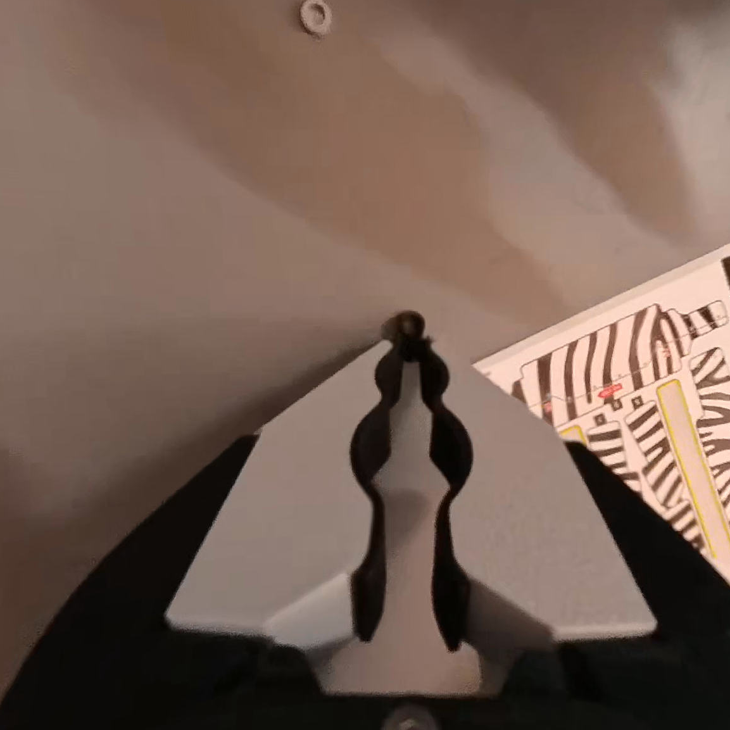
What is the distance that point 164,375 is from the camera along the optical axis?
157mm

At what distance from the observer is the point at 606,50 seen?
0.479 feet

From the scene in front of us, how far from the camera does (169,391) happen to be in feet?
0.52

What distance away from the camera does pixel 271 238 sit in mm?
153

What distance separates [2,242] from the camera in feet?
0.50

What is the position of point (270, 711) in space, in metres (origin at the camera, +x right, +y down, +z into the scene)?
(-0.009, 0.035, 0.051)

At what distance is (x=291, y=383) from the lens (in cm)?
15.8

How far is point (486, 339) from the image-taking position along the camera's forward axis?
6.16 inches

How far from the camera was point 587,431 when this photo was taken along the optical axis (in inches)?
6.29

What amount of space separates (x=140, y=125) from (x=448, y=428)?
0.12 m

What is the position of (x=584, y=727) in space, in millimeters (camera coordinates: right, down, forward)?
(22, 36, 47)

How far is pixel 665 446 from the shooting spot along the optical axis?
0.16 meters

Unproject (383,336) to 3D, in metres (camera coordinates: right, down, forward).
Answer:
(0.007, -0.008, 0.156)
